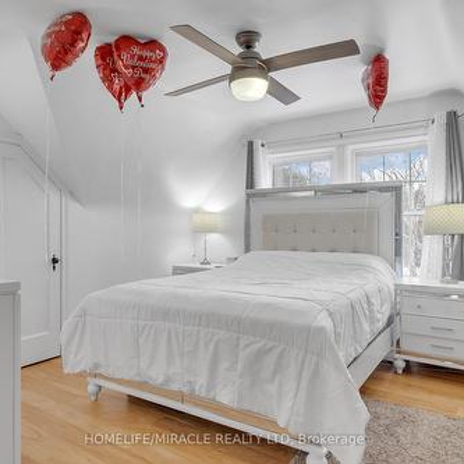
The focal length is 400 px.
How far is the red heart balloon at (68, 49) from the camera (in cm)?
222.1
